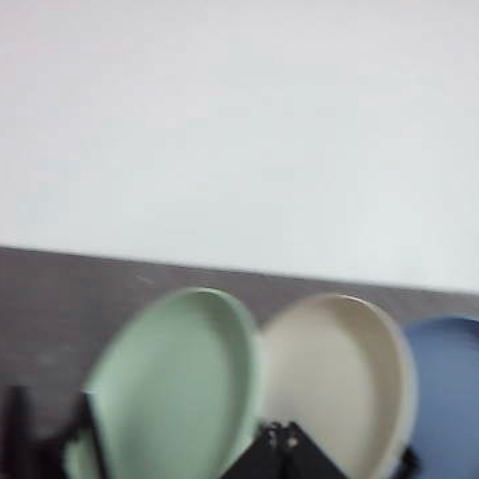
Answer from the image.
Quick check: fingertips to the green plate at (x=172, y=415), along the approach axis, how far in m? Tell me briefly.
0.295 meters or so.
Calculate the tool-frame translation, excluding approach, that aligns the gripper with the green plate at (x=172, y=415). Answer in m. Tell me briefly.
Shift 0.084 meters left and 0.159 meters down.
